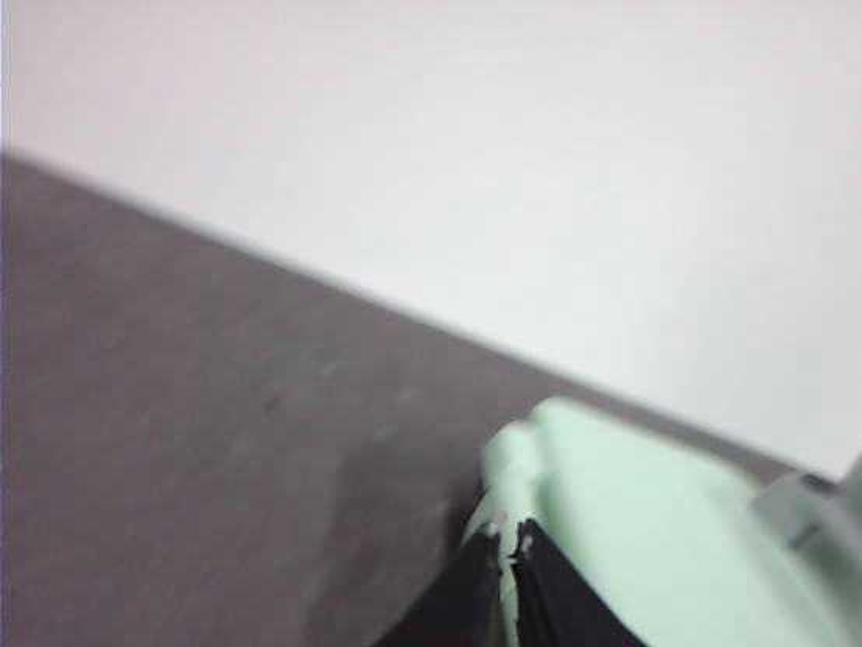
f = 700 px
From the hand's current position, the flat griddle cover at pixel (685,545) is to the right.
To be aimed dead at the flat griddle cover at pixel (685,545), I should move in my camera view down.
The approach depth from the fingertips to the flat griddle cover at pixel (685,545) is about nineteen centimetres.
